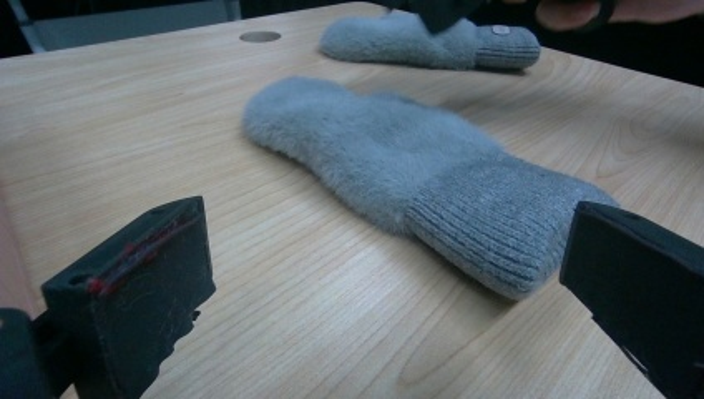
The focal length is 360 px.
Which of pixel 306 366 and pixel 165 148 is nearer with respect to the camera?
pixel 306 366

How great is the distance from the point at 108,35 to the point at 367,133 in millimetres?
1382

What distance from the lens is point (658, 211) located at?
0.198m

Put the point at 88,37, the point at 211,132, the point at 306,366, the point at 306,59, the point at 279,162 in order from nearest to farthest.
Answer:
the point at 306,366
the point at 279,162
the point at 211,132
the point at 306,59
the point at 88,37

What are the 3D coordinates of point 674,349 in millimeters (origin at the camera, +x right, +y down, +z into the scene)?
(56, 26, 62)

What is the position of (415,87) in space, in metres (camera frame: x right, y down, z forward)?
(0.060, -0.101, 0.326)

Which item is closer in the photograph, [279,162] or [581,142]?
[279,162]

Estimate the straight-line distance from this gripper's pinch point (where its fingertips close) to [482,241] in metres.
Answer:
0.051

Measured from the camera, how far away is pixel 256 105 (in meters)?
0.237

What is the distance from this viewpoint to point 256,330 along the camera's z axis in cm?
13.7

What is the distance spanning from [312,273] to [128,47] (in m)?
0.388

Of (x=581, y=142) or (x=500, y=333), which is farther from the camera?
(x=581, y=142)

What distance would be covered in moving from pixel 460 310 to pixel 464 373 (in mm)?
27

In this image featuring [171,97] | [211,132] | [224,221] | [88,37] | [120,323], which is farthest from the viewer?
[88,37]

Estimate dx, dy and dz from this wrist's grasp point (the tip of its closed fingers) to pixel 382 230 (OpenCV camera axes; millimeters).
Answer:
(6, 9, 70)

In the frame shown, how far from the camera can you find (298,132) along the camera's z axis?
0.208 metres

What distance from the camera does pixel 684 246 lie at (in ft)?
0.211

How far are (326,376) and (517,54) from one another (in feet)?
1.126

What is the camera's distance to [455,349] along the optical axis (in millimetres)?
132

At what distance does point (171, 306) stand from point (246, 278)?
0.277ft

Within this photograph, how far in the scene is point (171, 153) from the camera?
231mm

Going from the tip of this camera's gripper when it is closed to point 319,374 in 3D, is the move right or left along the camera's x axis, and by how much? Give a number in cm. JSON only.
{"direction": "left", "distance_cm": 2.1}

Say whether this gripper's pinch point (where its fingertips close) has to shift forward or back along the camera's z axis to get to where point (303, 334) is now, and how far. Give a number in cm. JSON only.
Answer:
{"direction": "forward", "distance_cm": 2.3}

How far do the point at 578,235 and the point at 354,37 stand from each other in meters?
0.330

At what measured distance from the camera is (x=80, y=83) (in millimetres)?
315

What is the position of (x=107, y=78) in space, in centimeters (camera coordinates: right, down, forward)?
(-22.3, -11.0, 32.6)

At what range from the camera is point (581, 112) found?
11.79 inches
